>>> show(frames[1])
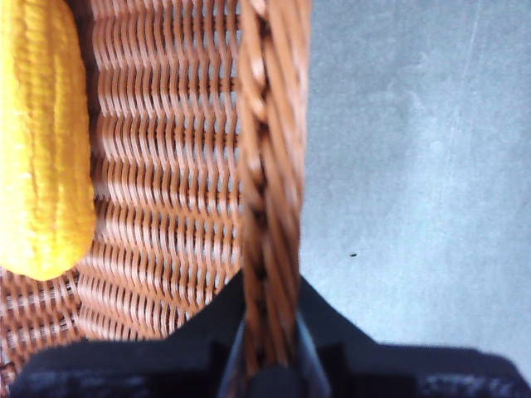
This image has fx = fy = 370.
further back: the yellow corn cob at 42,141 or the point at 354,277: The point at 354,277.
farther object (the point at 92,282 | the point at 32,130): The point at 92,282.
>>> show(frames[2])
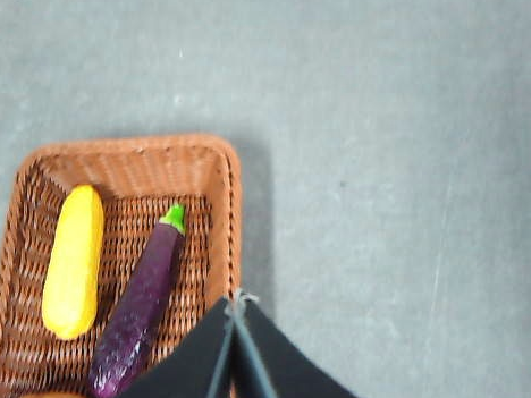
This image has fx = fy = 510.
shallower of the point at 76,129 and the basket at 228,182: The basket at 228,182.
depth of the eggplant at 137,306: 39 centimeters.
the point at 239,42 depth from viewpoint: 54 centimeters.
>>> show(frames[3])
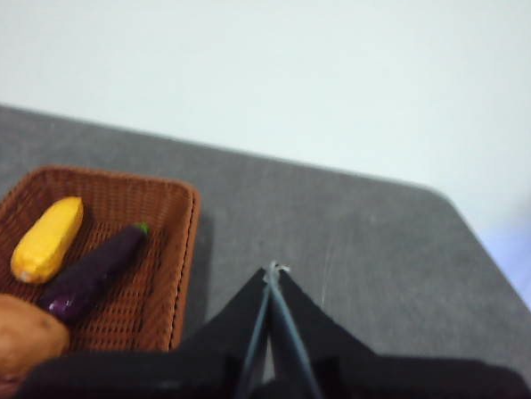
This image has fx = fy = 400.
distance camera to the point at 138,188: 49 centimeters.
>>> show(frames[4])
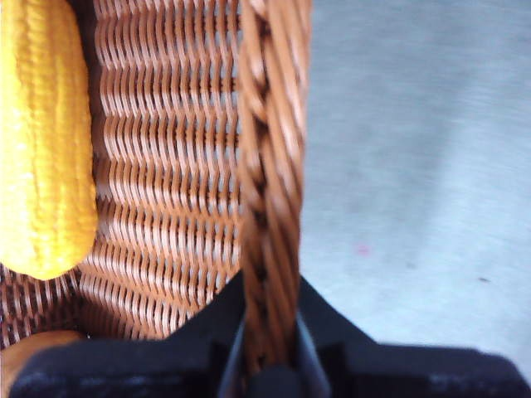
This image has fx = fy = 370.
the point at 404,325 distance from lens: 30 centimeters.
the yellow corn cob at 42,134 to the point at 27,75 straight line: 3 centimeters.
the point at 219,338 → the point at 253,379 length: 1 centimeter.
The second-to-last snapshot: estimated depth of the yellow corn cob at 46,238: 39 centimeters.
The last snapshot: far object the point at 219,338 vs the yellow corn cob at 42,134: The yellow corn cob at 42,134.
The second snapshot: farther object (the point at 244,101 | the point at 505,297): The point at 244,101.
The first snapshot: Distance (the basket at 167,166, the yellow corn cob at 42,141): 7 centimeters.
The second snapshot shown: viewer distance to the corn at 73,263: 40 centimeters.
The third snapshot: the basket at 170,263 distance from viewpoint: 41 centimeters.
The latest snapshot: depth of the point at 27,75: 18 centimeters.
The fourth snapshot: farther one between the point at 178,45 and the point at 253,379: The point at 178,45.
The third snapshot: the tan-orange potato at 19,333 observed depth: 29 centimeters.
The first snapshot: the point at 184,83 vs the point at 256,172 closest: The point at 256,172.
